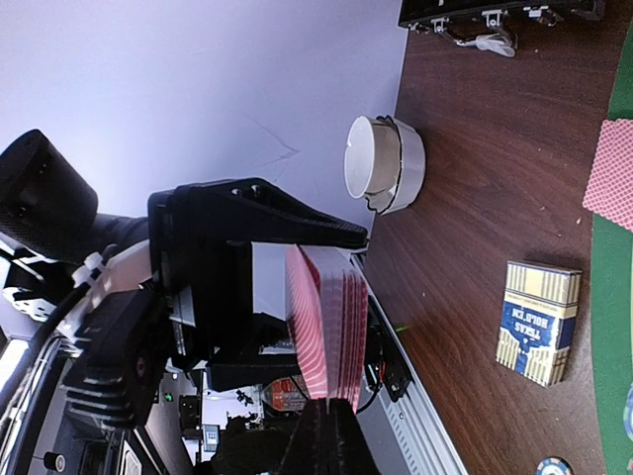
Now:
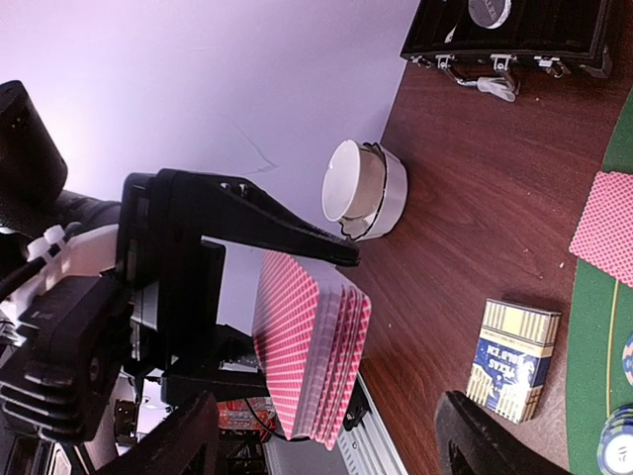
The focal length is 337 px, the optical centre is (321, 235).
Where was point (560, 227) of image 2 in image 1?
[573, 181]
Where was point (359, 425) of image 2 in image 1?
[404, 395]
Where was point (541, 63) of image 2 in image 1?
[531, 14]
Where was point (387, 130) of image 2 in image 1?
[399, 100]
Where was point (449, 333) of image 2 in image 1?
[478, 298]
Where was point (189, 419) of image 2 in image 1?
on the gripper
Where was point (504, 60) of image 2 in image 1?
[496, 16]
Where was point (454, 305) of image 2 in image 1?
[480, 269]
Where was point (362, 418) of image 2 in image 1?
[406, 388]
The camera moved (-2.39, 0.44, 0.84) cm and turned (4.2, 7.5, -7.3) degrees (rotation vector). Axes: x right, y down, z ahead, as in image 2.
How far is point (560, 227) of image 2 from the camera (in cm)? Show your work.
Same point in image 1: (573, 181)
Lens distortion: too large to triangulate
Estimated depth ≈ 22.0 cm
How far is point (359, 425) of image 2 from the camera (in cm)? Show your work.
Same point in image 1: (404, 395)
Lens distortion: too large to triangulate
Estimated depth ≈ 43.6 cm
